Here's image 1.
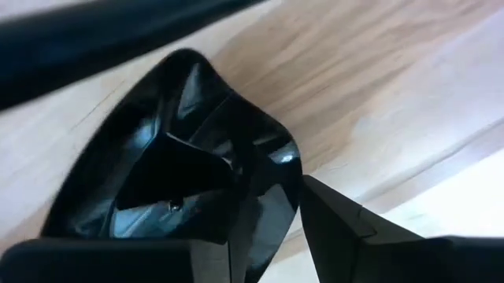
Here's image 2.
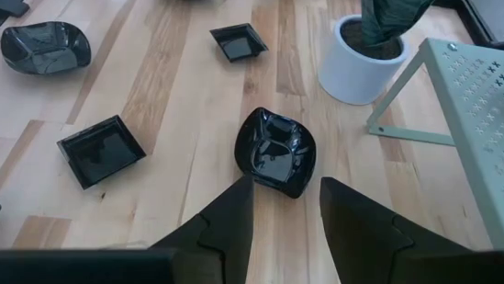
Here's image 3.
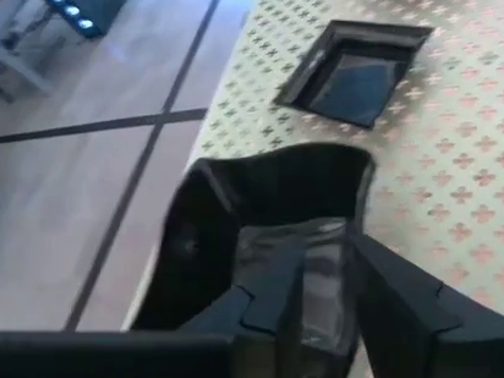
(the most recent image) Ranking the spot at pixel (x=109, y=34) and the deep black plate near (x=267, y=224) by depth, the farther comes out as the spot at pixel (x=109, y=34).
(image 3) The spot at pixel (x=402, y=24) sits twenty-one centimetres from the camera.
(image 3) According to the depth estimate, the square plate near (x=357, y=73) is twenty centimetres from the camera.
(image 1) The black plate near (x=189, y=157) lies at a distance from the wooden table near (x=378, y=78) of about eight centimetres.
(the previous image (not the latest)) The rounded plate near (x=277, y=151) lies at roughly thirty-two centimetres from the camera.
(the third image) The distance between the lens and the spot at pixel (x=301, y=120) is twenty-one centimetres.
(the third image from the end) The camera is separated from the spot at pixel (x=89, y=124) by ten centimetres.
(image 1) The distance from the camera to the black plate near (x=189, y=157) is eleven centimetres.
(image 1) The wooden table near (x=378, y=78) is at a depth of ten centimetres.
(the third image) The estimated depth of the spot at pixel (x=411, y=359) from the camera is six centimetres.
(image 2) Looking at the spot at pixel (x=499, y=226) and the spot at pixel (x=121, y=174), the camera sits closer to the spot at pixel (x=499, y=226).
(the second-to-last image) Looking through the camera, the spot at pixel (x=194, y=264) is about four centimetres away.
